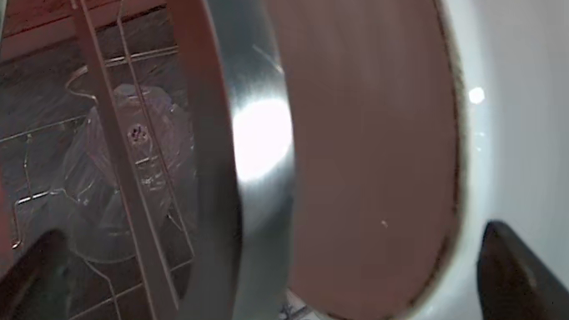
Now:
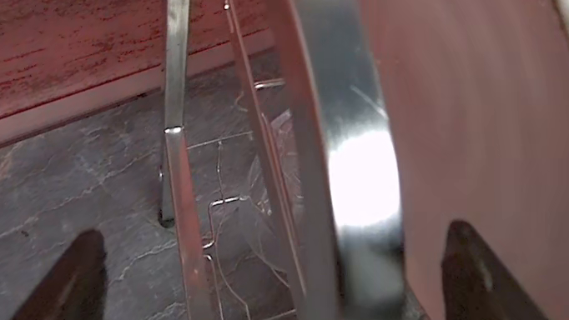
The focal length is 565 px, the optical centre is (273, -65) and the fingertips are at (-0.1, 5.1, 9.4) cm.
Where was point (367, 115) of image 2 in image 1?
[267, 72]
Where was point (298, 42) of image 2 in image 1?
[199, 2]
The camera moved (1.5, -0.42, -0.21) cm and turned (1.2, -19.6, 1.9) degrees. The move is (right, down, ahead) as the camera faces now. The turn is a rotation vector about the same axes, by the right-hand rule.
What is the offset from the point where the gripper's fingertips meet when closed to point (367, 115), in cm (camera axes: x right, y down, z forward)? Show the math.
Match in image 1: (267, 72)
Lens distortion: small
Corrected for the turn = (267, 72) rotated by (-1.2, 19.6, -1.9) degrees = (473, 90)
Shift in x = 473 - 367 = 106 px
Pixels from centre = 473 - 273 = 200 px
Depth = (focal length * move right - pixels from centre * move ahead) / shift = (565 * 1.5 - 200 * (-0.21)) / 106 = (847.5 - (-42)) / 106 = 889.5 / 106 = 8.4 cm
Right of the camera ~ 1.4 cm
Down from the camera ~ 2.5 cm
From the fingertips = (right, down, depth) - fingertips = (1.4, 2.5, 8.4) - (-0.1, 5.1, 9.4) = (1.5, -2.6, -1.0) cm
Between the fingers? no
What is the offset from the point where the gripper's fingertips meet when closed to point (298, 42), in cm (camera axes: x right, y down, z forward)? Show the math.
Match in image 1: (199, 2)
Lens distortion: small
Corrected for the turn = (199, 2) rotated by (-1.2, 19.6, -1.9) degrees = (397, 14)
Shift in x = 397 - 298 = 99 px
Pixels from centre = 397 - 273 = 124 px
Depth = (focal length * move right - pixels from centre * move ahead) / shift = (565 * 1.5 - 124 * (-0.21)) / 99 = (847.5 - (-26.04)) / 99 = 873.54 / 99 = 8.8 cm
Right of the camera = (x - centre x) * depth / focal length = (298 - 273) * 8.8 / 565 = 0.4 cm
Down from the camera = (y - centre y) * depth / focal length = (42 - (-65)) * 8.8 / 565 = 1.7 cm
From the fingertips = (right, down, depth) - fingertips = (0.4, 1.7, 8.8) - (-0.1, 5.1, 9.4) = (0.5, -3.4, -0.6) cm
Between the fingers? no
